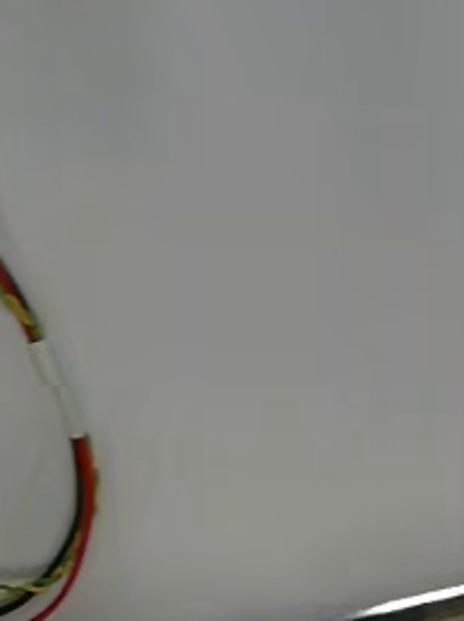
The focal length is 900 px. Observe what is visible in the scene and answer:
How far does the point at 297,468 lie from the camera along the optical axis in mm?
211

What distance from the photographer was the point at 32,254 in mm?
196

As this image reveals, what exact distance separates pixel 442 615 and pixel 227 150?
126mm

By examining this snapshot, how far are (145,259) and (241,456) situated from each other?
0.051 metres

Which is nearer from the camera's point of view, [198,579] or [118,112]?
[118,112]

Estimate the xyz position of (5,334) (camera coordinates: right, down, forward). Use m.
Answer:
(-0.049, 0.006, 0.199)

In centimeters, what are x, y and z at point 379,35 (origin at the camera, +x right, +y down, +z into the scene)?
(3.1, -5.8, 19.2)

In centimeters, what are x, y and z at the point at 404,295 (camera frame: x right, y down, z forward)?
(4.0, -0.3, 20.5)

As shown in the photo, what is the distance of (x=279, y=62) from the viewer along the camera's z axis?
0.628 feet

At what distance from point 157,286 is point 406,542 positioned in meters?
0.089

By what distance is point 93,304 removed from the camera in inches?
7.83

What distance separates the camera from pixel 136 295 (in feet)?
0.654

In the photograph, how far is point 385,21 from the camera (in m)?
0.192

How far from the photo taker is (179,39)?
18.9 cm

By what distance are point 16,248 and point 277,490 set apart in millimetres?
81

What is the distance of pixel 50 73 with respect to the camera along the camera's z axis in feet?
0.617

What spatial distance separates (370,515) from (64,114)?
0.116 meters

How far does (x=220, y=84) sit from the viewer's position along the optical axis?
0.191 m

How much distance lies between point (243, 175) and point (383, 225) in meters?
0.033
